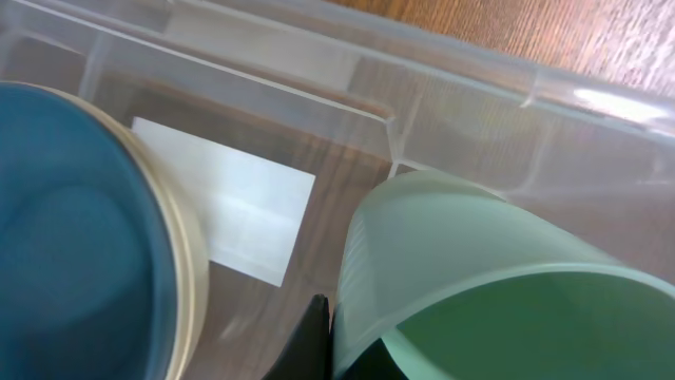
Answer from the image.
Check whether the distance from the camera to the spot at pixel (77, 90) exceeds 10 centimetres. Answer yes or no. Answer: Yes
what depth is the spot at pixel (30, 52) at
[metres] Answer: 0.234 metres
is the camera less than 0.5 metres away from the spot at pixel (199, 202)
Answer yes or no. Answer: Yes
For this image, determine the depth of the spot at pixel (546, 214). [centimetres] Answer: 18.7 centimetres
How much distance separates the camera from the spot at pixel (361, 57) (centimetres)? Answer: 20.0 centimetres
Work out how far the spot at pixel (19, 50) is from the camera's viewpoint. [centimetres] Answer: 23.6 centimetres
